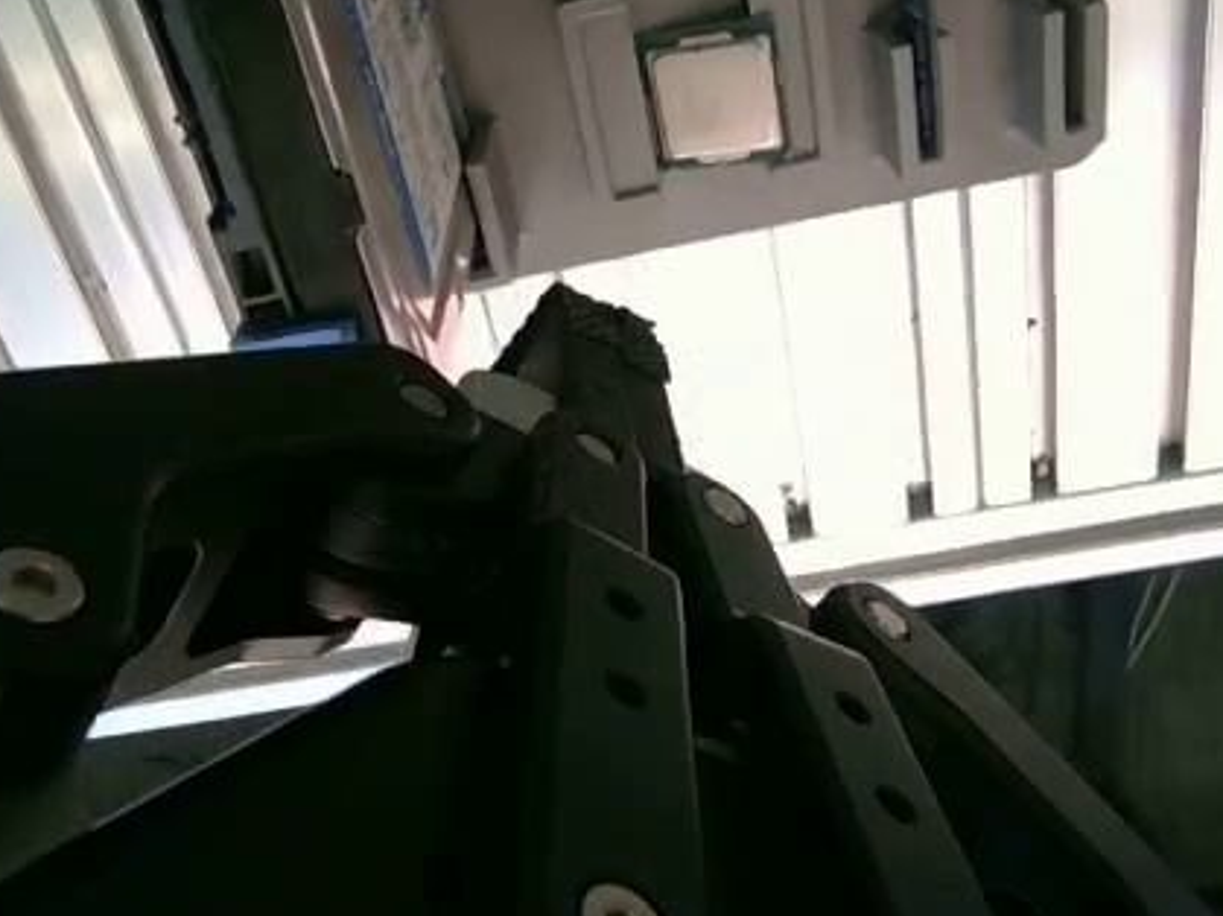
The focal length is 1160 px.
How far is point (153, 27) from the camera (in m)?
0.163
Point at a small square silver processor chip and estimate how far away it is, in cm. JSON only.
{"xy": [713, 83], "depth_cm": 29.9}
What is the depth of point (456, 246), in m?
0.259
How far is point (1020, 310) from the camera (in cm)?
34.9
